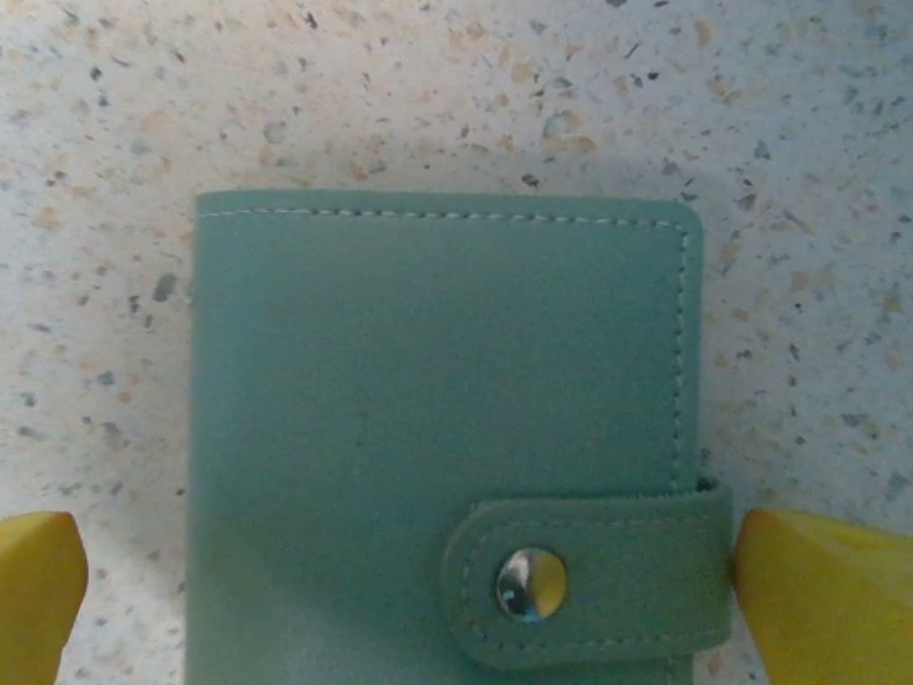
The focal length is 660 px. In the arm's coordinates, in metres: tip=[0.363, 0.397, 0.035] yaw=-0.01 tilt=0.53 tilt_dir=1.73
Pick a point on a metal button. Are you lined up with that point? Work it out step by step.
Metal button: pixel (529, 583)
Where the gripper would land: (406, 545)
Error right in the image ≈ 0.017 m
Error up in the image ≈ -0.003 m
Image right, in the arm's axes = (cos(yaw), sin(yaw)) = (cos(-0.01), sin(-0.01)) = (1.000, -0.010)
Image up, in the arm's axes = (-sin(yaw), cos(yaw)) = (0.010, 1.000)
Move = error right * image right + error up * image up = 0.017 * (1.000, -0.010) + (-0.003) * (0.010, 1.000) = (0.017, -0.003) m
New position = tip + move = (0.363, 0.397) + (0.017, -0.003) = (0.380, 0.394) m
Distance to move = sqrt(0.017^2 + (-0.003)^2) = 0.017 m
Lined up (within 0.02 m)? 0.017 < 0.02, so yes
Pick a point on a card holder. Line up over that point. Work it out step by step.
Card holder: pixel (428, 431)
Where the gripper would land: (406, 545)
Error right in the image ≈ 0.004 m
Error up in the image ≈ 0.017 m
Image right, in the arm's axes = (cos(yaw), sin(yaw)) = (cos(-0.01), sin(-0.01)) = (1.000, -0.010)
Image up, in the arm's axes = (-sin(yaw), cos(yaw)) = (0.010, 1.000)
Move = error right * image right + error up * image up = 0.004 * (1.000, -0.010) + 0.017 * (0.010, 1.000) = (0.004, 0.017) m
New position = tip + move = (0.363, 0.397) + (0.004, 0.017) = (0.367, 0.414) m
Distance to move = sqrt(0.004^2 + 0.017^2) = 0.017 m
Lined up already (within 0.02 m)? 0.017 < 0.02, so yes
